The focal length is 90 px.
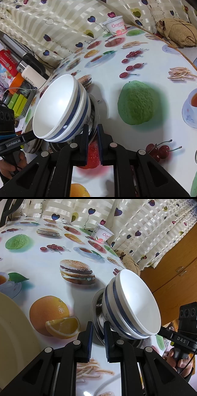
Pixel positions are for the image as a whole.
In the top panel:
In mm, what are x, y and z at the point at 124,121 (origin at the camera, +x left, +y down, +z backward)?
(-43, 37, -147)

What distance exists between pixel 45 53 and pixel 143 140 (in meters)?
0.697

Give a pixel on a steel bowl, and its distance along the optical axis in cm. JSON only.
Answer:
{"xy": [96, 112], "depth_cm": 14.2}

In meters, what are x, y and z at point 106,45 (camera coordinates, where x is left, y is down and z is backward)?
(-0.040, -0.231, -0.359)

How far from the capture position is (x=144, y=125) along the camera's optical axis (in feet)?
0.410

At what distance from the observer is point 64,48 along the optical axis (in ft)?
1.839

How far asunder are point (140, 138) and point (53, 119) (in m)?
0.155

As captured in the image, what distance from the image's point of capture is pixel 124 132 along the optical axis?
13.6 centimetres

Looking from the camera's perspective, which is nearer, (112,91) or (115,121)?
(115,121)

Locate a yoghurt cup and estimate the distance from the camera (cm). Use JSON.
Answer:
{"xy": [116, 27], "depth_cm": 33.7}

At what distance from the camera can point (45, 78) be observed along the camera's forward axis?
49.4cm

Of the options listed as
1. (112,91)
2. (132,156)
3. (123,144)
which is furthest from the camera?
(112,91)

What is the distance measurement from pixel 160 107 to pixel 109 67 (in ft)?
0.584

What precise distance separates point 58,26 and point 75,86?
527 millimetres

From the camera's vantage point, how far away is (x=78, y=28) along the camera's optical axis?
0.449 m

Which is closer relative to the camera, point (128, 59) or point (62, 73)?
point (128, 59)

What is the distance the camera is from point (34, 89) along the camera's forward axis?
1.974 feet

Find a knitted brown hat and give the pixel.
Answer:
(180, 33)

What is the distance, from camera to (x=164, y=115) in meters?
0.114

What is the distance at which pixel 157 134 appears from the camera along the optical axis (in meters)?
0.106
